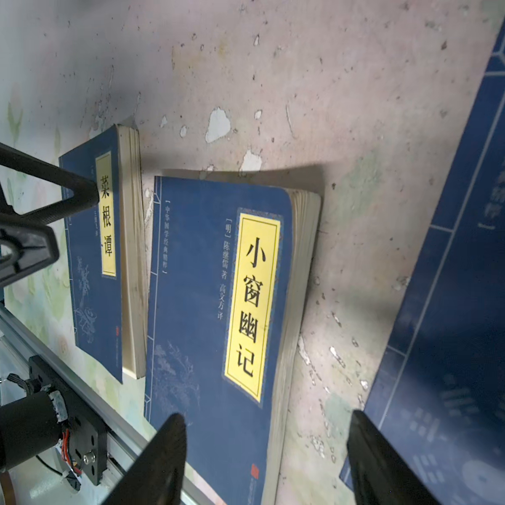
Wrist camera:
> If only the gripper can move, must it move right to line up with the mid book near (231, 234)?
no
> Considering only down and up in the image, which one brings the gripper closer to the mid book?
up
